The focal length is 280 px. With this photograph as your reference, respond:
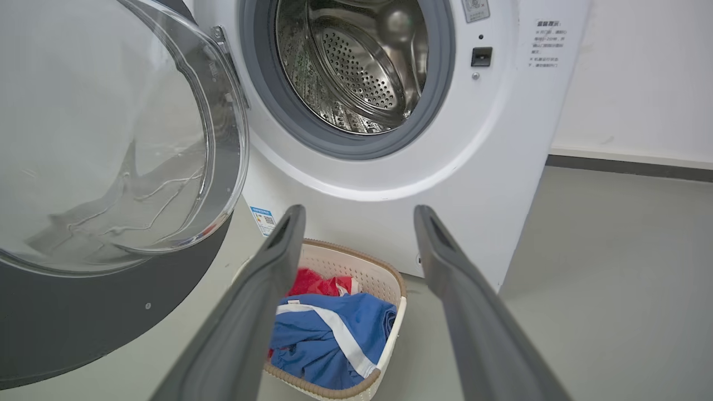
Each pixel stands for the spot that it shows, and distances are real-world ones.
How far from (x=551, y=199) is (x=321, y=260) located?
2.320 ft

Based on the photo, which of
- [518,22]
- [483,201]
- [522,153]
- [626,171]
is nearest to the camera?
[518,22]

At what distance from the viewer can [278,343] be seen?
0.499 metres

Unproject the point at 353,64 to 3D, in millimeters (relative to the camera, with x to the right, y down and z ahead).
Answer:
(0, -379, 779)

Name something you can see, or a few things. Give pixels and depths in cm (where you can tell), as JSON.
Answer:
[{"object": "bare steel drum", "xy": [357, 61], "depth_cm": 77.1}, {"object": "machine", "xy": [359, 218], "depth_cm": 56.8}, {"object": "door", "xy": [83, 322]}]

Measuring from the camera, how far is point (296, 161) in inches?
22.17

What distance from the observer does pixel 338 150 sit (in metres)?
0.507

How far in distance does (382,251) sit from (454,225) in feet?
0.600

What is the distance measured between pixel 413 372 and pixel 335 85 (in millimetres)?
761

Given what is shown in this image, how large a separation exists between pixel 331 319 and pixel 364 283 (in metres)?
0.132

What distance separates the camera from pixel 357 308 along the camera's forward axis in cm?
47.9

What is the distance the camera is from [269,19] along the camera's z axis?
0.454m

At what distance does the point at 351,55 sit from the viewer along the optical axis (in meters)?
0.766

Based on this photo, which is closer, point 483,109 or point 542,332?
point 483,109

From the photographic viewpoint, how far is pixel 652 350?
18.43 inches

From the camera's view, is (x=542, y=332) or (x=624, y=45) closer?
(x=542, y=332)

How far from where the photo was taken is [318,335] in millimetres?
471

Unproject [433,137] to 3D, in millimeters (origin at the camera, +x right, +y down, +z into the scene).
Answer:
(121, -93, 421)
